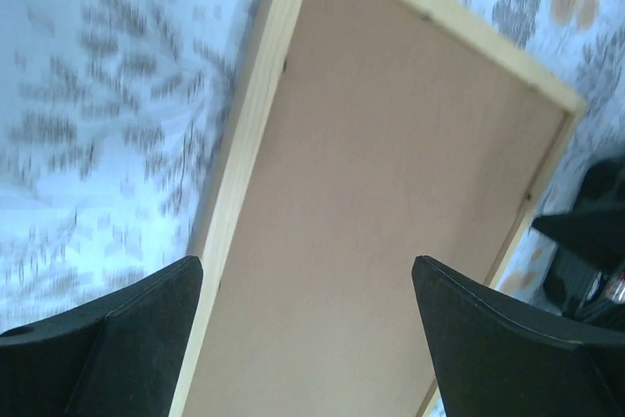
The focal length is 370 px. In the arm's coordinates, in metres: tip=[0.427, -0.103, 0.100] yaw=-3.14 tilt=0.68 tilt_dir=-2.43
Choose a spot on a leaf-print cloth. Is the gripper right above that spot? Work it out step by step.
Leaf-print cloth: pixel (91, 82)
Going straight down, the gripper lands at: (237, 194)
Offset right in the image ≈ -0.059 m
Offset up in the image ≈ 0.063 m
Image right, in the arm's axes = (cos(yaw), sin(yaw)) = (cos(-3.14), sin(-3.14)) = (-1.000, -0.002)
Image up, in the arm's axes = (-sin(yaw), cos(yaw)) = (0.002, -1.000)
Move = offset right × image right + offset up × image up = -0.059 × (-1.000, -0.002) + 0.063 × (0.002, -1.000) = (0.059, -0.063) m
New position = tip + move = (0.427, -0.103) + (0.059, -0.063) = (0.486, -0.166) m
Length of the move = √(0.059² + (-0.063)²) = 0.086 m
Lined up (within 0.02 m)? 0.086 ≥ 0.02, so no
